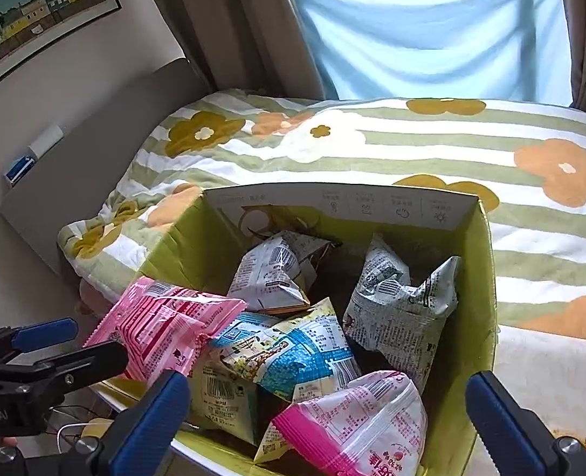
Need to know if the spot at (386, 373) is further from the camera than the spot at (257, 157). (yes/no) No.
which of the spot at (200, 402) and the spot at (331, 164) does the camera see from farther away The spot at (331, 164).
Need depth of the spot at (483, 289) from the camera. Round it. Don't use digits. Nineteen centimetres.
